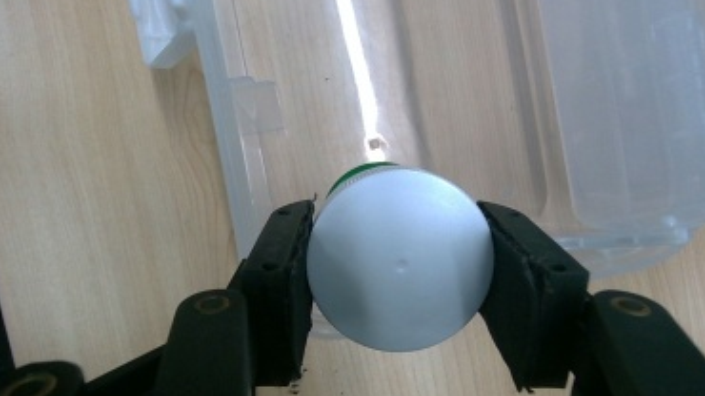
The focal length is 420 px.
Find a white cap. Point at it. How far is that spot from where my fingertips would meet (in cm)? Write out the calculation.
Where the fingertips would meet: at (390, 231), depth ≈ 11.2 cm
White cap: at (401, 240), depth ≈ 8.3 cm
Ahead = object depth − fingertip depth = 8.3 − 11.2 = -2.9 cm
Right of the fingertips ≈ 0.0 cm
Down from the fingertips ≈ 0.0 cm
Distance = √(ahead² + right² + down²) = √((-2.9)² + 0.0² + 0.0²) = 2.9 cm
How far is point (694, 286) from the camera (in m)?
0.288
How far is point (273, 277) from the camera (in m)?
0.071
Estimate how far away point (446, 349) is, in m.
0.265
